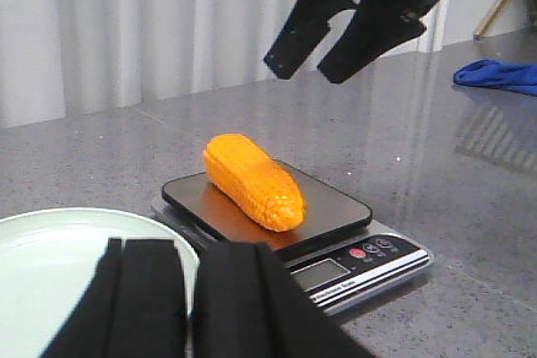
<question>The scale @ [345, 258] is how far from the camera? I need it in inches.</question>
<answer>17.7 in</answer>
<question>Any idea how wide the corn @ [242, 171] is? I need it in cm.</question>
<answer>4.5 cm</answer>
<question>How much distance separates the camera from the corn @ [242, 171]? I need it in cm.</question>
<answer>48.1 cm</answer>
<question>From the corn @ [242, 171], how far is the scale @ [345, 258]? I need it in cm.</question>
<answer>10.2 cm</answer>
